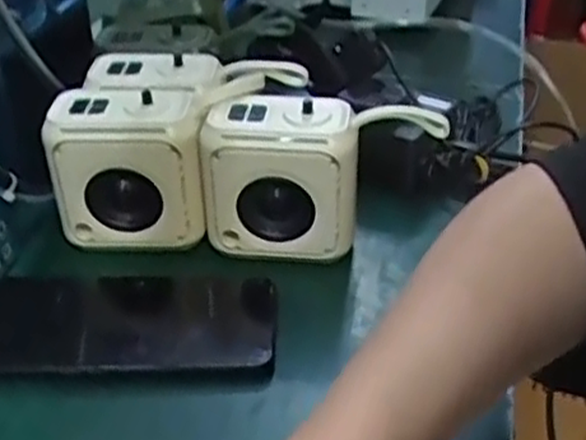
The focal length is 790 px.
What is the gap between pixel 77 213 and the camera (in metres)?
0.48

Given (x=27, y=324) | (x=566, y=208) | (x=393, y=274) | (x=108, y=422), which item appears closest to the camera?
(x=566, y=208)

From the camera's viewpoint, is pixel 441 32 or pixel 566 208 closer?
pixel 566 208

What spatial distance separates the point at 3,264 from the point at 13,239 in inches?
0.68

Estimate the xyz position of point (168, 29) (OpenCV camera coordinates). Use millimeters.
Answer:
(-88, -135, 567)

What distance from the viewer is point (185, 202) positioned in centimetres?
47.3

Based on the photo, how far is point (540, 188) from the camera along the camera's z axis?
12.95 inches

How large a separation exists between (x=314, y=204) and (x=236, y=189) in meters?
0.05

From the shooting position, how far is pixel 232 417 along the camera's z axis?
38.4 centimetres

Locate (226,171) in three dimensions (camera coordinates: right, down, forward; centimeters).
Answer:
(-3.8, -2.8, 45.5)

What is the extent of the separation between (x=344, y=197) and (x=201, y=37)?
18.2cm

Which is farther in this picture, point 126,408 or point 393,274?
point 393,274

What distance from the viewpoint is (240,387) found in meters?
0.40

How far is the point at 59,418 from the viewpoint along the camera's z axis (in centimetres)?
38.3

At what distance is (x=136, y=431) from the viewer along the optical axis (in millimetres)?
380

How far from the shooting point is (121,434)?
37.9 cm

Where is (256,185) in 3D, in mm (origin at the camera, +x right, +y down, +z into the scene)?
(-21, -20, 463)

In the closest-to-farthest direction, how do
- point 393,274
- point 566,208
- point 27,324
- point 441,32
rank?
point 566,208
point 27,324
point 393,274
point 441,32

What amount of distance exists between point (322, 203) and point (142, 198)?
0.357 ft

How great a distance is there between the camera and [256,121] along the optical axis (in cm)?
46.2

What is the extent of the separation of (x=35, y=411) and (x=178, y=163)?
0.513ft

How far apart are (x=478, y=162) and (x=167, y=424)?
10.06 inches

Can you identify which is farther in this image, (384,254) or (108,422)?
(384,254)
